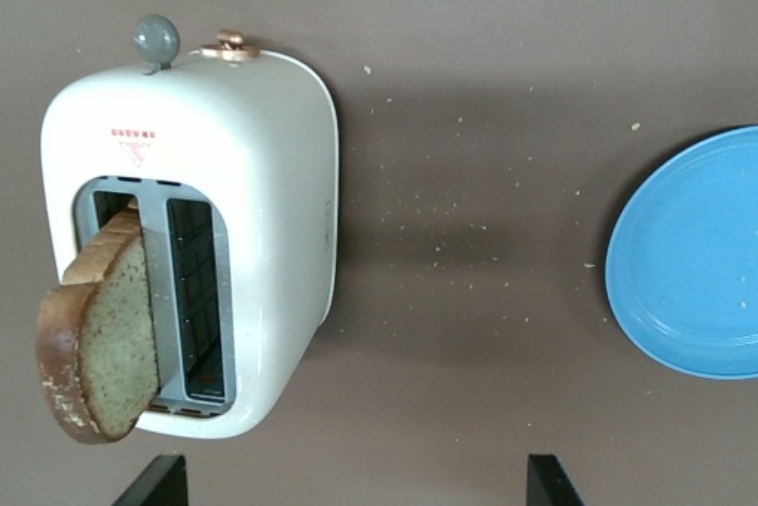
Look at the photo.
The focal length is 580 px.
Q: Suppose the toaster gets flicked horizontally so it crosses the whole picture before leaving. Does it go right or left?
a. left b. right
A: b. right
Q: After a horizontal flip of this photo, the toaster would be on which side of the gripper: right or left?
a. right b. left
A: a. right
